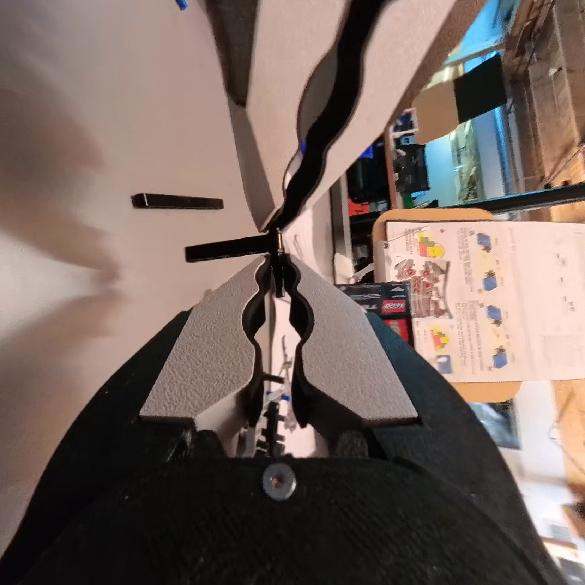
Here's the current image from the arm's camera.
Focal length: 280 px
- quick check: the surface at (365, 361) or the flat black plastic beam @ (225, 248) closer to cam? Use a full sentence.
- Measured from the camera, the closer of the surface at (365, 361) and the flat black plastic beam @ (225, 248) is the surface at (365, 361).
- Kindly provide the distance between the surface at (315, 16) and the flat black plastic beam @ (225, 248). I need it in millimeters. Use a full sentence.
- The surface at (315, 16) and the flat black plastic beam @ (225, 248) sit about 95 mm from each other.
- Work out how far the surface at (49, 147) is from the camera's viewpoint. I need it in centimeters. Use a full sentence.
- From the lens, the surface at (49, 147) is about 13.0 cm away.
